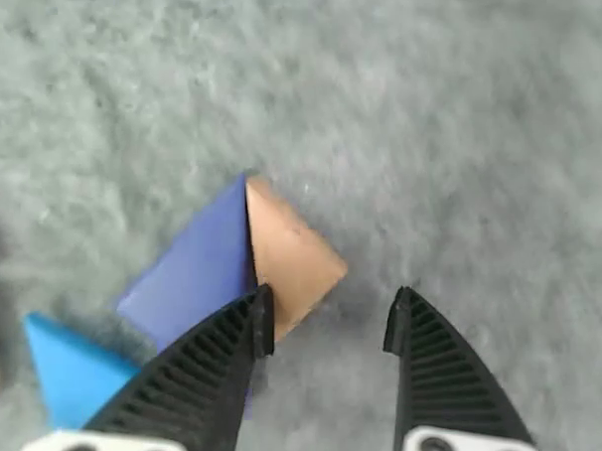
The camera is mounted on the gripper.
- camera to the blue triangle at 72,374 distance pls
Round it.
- 11cm
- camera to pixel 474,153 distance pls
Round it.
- 12cm
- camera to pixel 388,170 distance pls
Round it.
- 12cm
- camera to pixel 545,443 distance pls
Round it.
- 14cm
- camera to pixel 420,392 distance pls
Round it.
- 9cm
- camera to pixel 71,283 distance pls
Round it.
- 12cm
